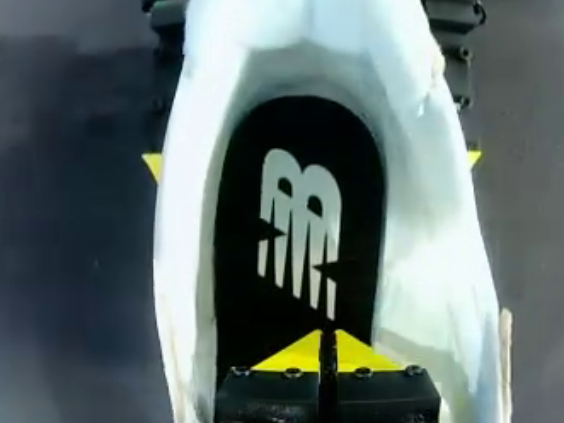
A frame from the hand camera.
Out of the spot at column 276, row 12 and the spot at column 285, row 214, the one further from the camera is the spot at column 285, row 214.
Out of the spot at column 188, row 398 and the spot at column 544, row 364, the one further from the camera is the spot at column 544, row 364.
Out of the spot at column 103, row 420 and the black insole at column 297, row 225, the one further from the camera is the spot at column 103, row 420.
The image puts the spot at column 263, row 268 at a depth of 4.9 inches.
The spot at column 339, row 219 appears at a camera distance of 4.9 inches.
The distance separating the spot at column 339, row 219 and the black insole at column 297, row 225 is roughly 0.6 inches.
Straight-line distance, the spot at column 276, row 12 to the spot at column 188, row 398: 3.7 inches.
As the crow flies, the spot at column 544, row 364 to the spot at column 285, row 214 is 6.5 inches.
